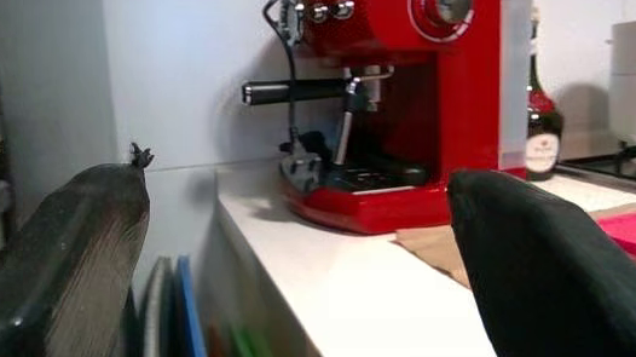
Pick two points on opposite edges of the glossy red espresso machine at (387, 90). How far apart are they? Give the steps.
True size: about 30.3 cm
Endpoints: (247, 83), (525, 98)
Apparent size = sqrt((525 - 247)^2 + (98 - 83)^2) = 278 px
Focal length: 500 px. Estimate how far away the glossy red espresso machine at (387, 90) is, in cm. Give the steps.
Distance from the camera = focal length * true size / apparent size = 500 * 30.3 / 278 = 54.5 cm
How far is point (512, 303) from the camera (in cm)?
7.9
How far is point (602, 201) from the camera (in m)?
0.57
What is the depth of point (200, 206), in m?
0.69
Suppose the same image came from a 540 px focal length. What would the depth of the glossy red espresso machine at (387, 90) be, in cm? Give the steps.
Distance from the camera = focal length * true size / apparent size = 540 * 30.3 / 278 = 58.9 cm
